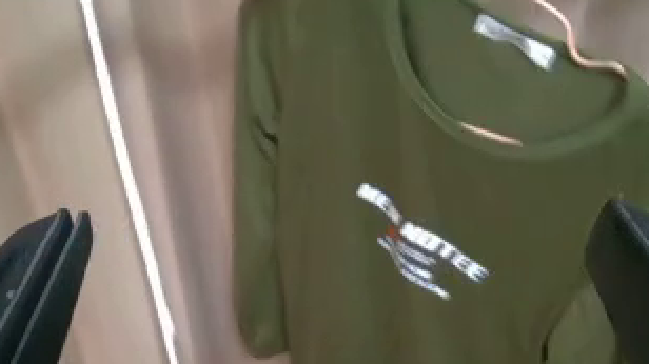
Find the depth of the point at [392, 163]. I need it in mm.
It's 511mm away.
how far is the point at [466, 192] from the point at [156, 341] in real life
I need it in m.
I get 0.526m.
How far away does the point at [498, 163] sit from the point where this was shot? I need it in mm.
Close to 455mm.
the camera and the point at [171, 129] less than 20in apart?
no
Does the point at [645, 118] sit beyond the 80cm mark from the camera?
no
